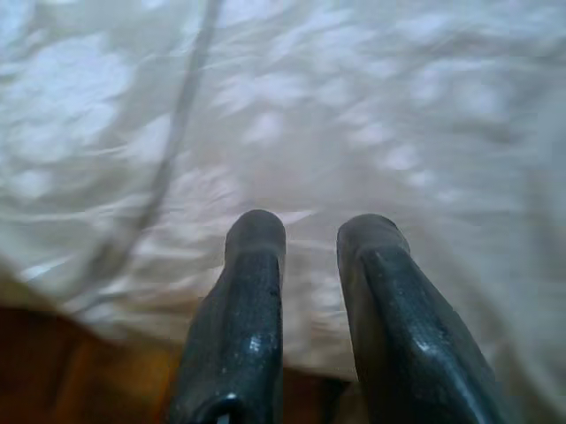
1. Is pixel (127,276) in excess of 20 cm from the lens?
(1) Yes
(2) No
1
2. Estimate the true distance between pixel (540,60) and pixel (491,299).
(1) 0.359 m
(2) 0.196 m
2
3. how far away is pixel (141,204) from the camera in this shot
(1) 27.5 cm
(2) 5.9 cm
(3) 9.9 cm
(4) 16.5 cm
1
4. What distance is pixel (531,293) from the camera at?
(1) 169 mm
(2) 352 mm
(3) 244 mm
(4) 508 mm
3
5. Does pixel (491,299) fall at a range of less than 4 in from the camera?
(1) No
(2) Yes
1
